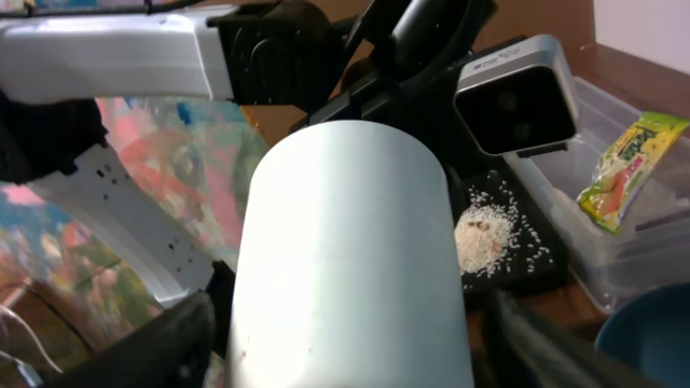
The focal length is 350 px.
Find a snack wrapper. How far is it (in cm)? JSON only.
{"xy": [629, 161], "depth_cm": 37.0}
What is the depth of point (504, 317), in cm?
8.0
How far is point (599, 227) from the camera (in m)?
0.370
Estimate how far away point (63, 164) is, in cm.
30.0
